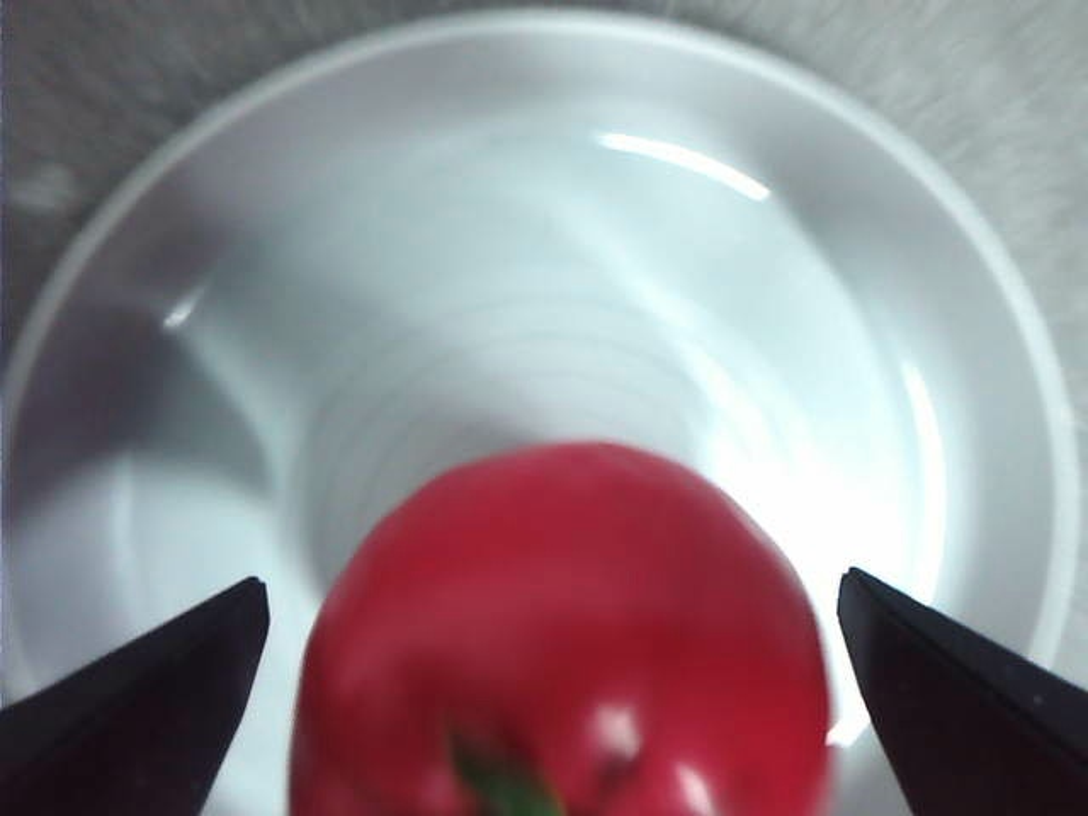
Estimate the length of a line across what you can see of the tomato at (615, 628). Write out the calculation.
Physical span ~ 6.9 cm
Edge pixels: (315, 628), (816, 628)
Span in pixels = 816 - 315 = 501 px
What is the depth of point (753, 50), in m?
0.132
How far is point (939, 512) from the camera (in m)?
0.150
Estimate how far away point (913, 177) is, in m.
0.125
